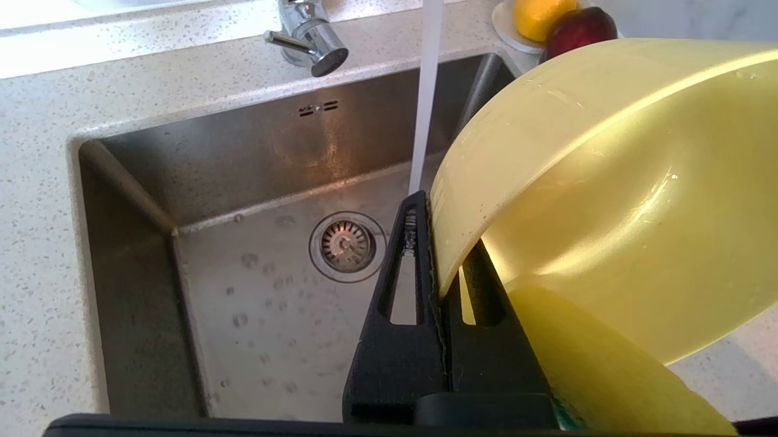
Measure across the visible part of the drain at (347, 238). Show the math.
Physical span: about 11.3 cm
Edges: (347, 211), (347, 282)
Span in pixels = 282 - 211 = 71 px
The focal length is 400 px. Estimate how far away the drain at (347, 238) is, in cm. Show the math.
Depth = focal length * physical span / span in pixels = 400 * 11.3 / 71 = 63.7 cm
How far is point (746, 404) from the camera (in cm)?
36.0
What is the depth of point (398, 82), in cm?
49.5
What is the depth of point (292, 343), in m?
0.538
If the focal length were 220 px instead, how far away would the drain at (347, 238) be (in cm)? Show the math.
Depth = focal length * physical span / span in pixels = 220 * 11.3 / 71 = 35.0 cm
